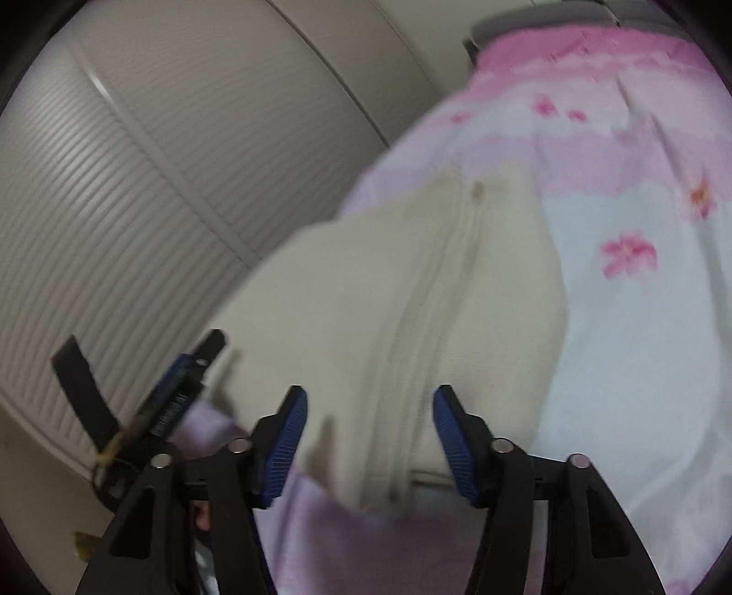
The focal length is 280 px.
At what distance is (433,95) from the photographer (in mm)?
1396

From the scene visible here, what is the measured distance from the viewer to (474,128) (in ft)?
0.927

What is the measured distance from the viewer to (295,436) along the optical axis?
0.097m

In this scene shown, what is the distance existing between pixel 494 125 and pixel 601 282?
0.259 meters

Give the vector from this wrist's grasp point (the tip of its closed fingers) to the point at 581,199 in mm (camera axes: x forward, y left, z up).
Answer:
(11, -145, 115)

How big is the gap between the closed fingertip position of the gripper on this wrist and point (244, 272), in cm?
79.3

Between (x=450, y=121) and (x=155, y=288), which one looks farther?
(x=155, y=288)

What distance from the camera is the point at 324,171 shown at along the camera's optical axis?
0.970 metres

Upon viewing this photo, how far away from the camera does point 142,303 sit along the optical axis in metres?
0.601

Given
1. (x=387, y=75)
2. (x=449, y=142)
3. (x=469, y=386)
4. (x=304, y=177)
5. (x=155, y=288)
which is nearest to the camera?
(x=469, y=386)

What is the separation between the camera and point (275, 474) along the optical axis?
0.073 metres

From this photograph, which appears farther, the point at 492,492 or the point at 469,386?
the point at 469,386

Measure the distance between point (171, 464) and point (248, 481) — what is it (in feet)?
0.087

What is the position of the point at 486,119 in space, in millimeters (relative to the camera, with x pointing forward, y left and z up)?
(277, -152, 251)

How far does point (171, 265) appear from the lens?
2.145 feet

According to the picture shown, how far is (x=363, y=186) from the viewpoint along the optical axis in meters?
0.389

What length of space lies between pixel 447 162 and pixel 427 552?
1.125ft

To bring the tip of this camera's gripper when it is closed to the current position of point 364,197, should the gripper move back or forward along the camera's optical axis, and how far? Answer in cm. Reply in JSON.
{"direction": "forward", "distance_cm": 23.2}

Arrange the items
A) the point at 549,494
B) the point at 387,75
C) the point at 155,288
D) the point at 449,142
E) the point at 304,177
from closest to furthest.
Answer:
the point at 549,494 → the point at 449,142 → the point at 155,288 → the point at 304,177 → the point at 387,75

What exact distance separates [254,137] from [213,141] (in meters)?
0.148

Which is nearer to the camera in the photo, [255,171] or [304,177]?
[255,171]

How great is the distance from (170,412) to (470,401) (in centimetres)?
19.3

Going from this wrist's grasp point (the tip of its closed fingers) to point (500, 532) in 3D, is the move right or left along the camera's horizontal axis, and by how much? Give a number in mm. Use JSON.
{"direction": "right", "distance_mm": 28}

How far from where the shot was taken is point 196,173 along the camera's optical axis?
666 millimetres

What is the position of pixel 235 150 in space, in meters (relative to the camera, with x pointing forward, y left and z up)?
(0.738, 0.436, 0.535)

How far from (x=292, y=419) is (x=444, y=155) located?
0.332m

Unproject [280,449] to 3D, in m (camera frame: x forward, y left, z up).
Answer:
(0.081, 0.029, -0.044)
